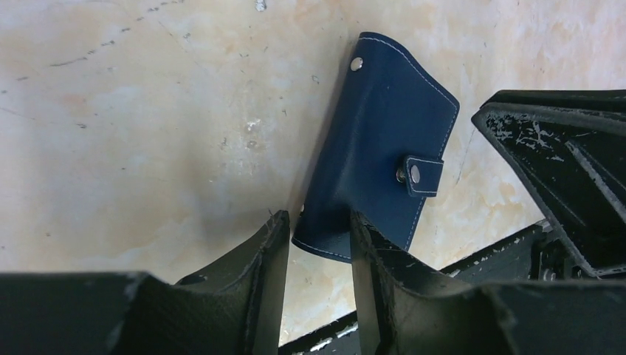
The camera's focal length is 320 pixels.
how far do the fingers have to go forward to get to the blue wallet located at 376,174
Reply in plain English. The approach-axis offset between the TCP and the blue wallet is 2.3 centimetres.
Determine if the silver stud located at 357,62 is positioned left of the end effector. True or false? False.
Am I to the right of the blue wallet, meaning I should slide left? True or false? False.
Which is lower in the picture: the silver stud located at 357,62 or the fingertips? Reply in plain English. In the picture, the fingertips appear lower than the silver stud located at 357,62.
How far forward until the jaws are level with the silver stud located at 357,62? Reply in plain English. The axial distance from the jaws to the silver stud located at 357,62 is 5.4 centimetres.
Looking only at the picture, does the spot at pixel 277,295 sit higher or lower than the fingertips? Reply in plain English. In the picture, the spot at pixel 277,295 appears lower than the fingertips.
